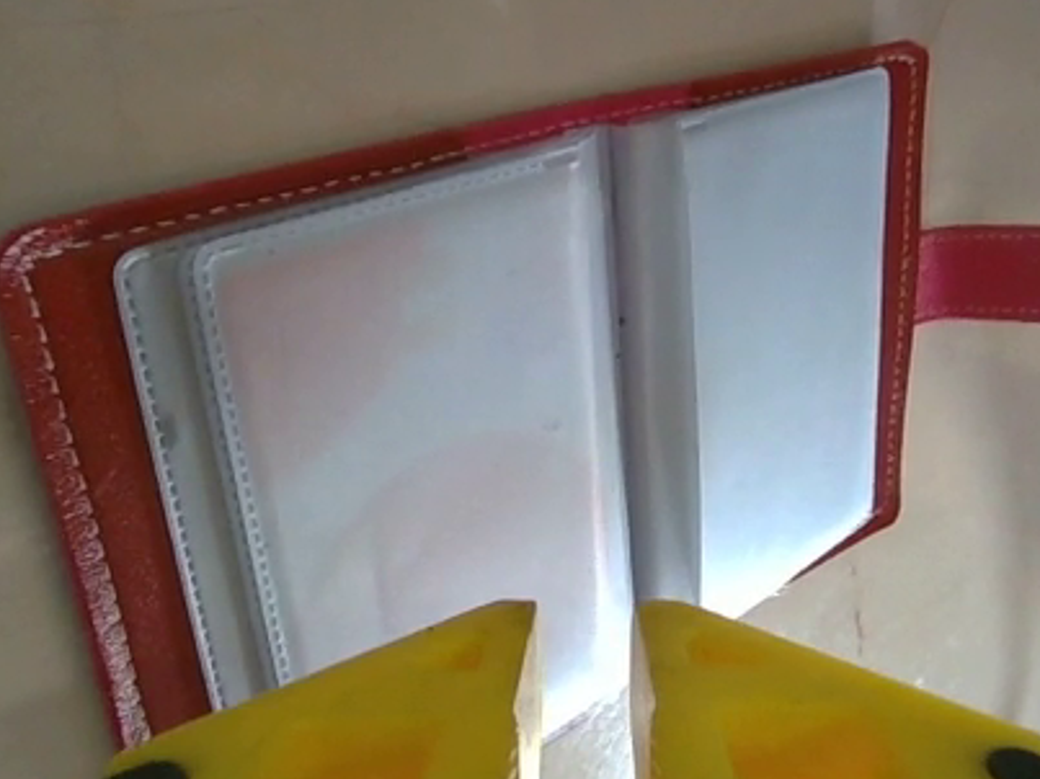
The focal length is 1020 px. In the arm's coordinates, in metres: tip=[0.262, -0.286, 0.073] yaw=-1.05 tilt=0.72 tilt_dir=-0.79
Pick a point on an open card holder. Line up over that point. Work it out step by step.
Open card holder: pixel (414, 403)
Going straight down, the gripper lands at: (354, 484)
Error right in the picture ~ 0.009 m
Error up in the picture ~ 0.008 m
Picture right, in the arm's axes = (cos(yaw), sin(yaw)) = (cos(-1.05), sin(-1.05)) = (0.498, -0.867)
Picture up, in the arm's axes = (-sin(yaw), cos(yaw)) = (0.867, 0.498)
Move = error right * picture right + error up * picture up = 0.009 * (0.498, -0.867) + 0.008 * (0.867, 0.498) = (0.011, -0.004) m
Target = tip + move = (0.262, -0.286) + (0.011, -0.004) = (0.273, -0.290) m
Length of the move = sqrt(0.011**2 + (-0.004)**2) = 0.012 m
Lined up before moving (within 0.02 m)? 0.012 < 0.02, so yes
